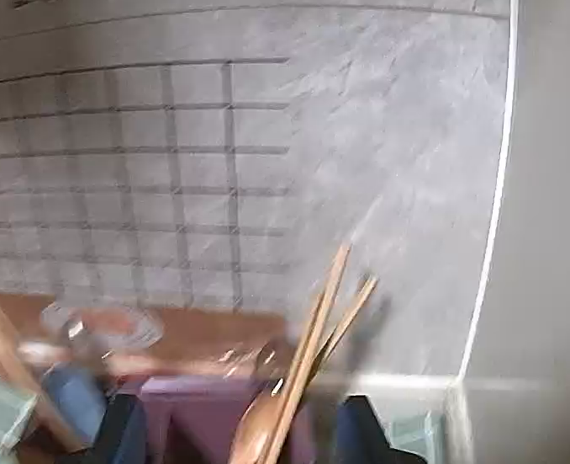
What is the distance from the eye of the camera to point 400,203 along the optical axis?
34.6cm

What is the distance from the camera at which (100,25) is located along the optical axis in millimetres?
311

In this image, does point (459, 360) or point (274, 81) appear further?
point (459, 360)

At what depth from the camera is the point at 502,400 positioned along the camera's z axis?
0.294 meters

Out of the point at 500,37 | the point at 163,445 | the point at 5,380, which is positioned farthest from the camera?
the point at 5,380

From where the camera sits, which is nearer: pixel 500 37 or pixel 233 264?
pixel 500 37

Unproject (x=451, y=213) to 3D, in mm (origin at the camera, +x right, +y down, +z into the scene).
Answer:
(115, -14, 344)

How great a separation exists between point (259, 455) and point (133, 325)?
171mm

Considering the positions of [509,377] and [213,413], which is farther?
[213,413]

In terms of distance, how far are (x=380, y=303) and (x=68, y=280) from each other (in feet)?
0.839

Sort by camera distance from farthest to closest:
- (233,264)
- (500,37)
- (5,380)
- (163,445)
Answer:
(5,380) → (233,264) → (163,445) → (500,37)

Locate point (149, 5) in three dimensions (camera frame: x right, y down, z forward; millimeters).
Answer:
(-84, -147, 303)

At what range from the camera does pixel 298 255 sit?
0.373m

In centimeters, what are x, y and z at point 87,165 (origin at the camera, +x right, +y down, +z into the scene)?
(-14.3, -5.0, 35.8)

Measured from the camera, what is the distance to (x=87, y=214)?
37.7 cm

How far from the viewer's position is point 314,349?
1.028 feet

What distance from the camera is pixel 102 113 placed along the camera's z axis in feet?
1.111

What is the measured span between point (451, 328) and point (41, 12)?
38.1 centimetres

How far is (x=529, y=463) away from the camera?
0.756 ft

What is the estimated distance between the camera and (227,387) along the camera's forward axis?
0.338 metres

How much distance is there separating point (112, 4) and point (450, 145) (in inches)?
9.37

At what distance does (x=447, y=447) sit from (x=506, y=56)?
28.5cm

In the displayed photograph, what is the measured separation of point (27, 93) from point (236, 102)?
6.17 inches
